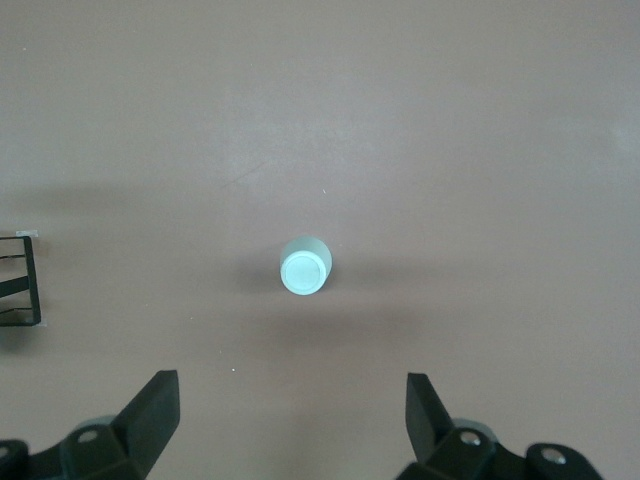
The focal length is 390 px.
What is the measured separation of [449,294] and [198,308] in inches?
14.52

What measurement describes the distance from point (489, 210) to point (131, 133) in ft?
1.696

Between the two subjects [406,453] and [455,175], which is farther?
[406,453]

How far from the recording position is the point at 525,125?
21.15 inches

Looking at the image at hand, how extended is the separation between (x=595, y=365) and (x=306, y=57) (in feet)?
2.032

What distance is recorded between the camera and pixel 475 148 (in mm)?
541

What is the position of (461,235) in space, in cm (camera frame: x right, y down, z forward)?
(20.0, -0.9, 55.6)

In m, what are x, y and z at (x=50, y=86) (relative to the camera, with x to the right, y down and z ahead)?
(-0.375, -0.214, 0.529)

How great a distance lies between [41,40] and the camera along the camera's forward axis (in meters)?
0.522

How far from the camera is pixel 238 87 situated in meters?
0.530

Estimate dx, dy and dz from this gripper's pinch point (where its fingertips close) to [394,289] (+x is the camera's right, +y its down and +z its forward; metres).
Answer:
(0.116, 0.010, 0.402)

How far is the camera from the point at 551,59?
0.527 meters

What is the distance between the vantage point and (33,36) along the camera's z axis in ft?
1.709

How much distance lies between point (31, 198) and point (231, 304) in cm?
32.2

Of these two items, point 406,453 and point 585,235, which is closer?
point 585,235

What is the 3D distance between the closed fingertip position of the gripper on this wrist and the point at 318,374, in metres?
0.439

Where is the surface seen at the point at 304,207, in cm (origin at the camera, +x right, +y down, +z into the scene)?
(-2.6, -4.8, 55.1)

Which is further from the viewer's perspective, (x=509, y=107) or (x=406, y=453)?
(x=406, y=453)

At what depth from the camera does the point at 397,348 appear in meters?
0.576

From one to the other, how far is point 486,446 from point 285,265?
0.386 metres

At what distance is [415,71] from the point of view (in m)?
0.528

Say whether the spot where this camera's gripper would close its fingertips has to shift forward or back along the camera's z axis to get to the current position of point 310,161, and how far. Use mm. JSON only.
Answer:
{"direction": "forward", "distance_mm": 379}

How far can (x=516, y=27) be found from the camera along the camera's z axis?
0.522 meters

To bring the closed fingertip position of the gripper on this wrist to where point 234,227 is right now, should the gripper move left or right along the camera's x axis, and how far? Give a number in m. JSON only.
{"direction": "left", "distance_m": 0.115}

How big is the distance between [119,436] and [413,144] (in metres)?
0.505
